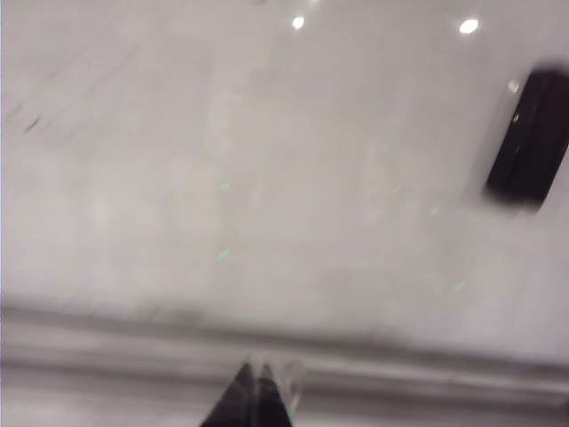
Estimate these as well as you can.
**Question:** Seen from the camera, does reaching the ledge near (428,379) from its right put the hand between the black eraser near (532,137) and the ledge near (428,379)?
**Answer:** yes

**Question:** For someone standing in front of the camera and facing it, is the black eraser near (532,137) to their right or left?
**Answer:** left

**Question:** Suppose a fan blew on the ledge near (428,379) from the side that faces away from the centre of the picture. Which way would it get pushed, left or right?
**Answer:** left

